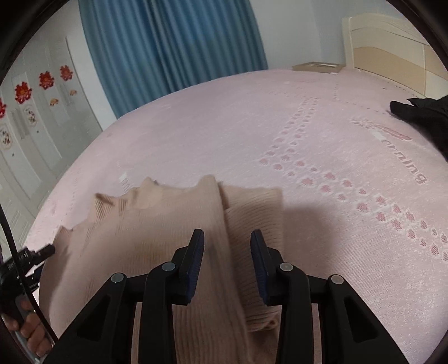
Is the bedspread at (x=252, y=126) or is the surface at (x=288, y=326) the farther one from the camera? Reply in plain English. The bedspread at (x=252, y=126) is further away.
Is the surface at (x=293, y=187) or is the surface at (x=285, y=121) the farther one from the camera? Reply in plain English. The surface at (x=285, y=121) is further away.
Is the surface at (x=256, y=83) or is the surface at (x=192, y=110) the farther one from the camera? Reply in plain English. The surface at (x=256, y=83) is further away.
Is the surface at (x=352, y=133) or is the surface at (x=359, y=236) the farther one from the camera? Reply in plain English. The surface at (x=352, y=133) is further away.
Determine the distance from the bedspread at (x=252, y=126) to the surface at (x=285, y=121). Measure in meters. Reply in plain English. Approximately 0.073 m.
